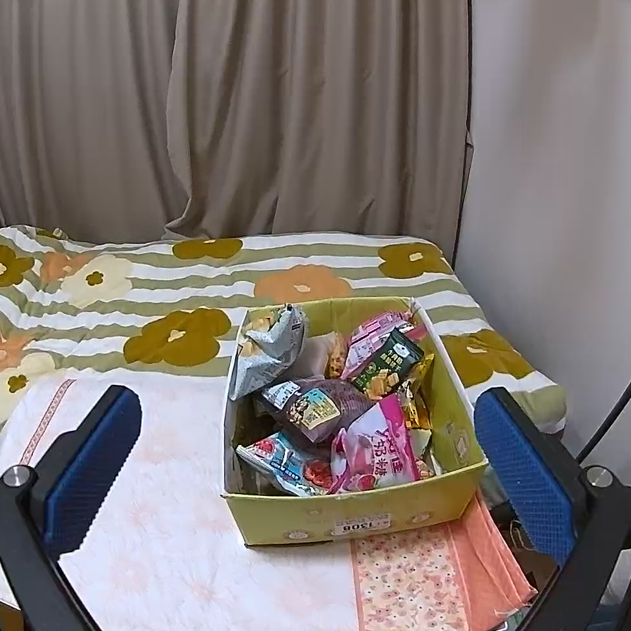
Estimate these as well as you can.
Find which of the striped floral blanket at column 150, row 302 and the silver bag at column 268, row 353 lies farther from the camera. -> striped floral blanket
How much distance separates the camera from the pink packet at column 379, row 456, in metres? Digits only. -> 0.342
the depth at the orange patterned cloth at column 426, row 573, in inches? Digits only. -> 12.4
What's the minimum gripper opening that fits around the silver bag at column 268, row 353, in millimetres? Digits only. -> 65
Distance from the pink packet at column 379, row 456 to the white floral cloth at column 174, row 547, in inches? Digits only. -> 9.8
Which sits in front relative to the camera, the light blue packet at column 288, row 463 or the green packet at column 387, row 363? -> light blue packet
